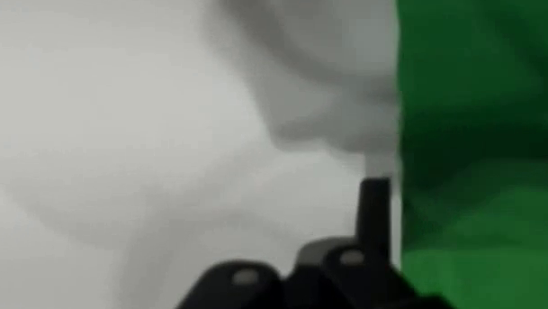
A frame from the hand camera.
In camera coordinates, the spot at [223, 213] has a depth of 0.196 m.
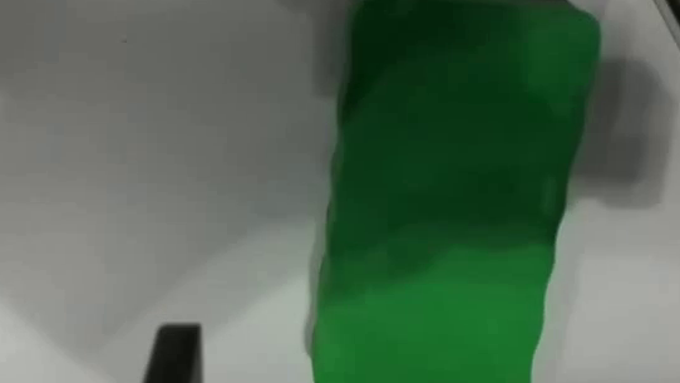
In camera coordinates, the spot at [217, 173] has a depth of 0.231 m.
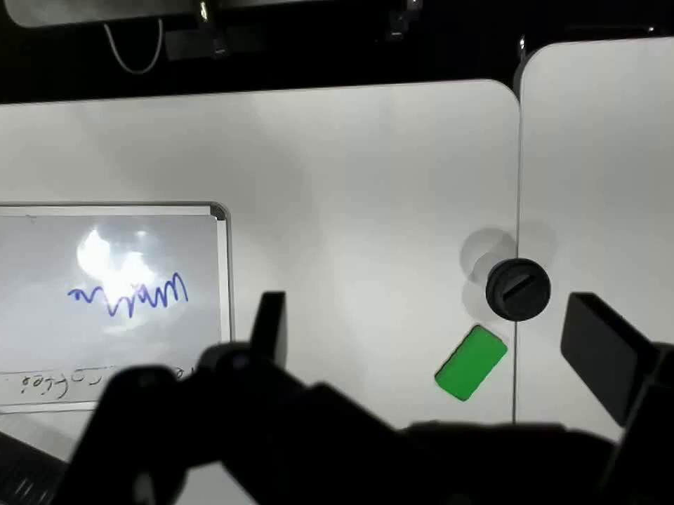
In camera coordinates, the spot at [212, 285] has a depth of 0.687 m.
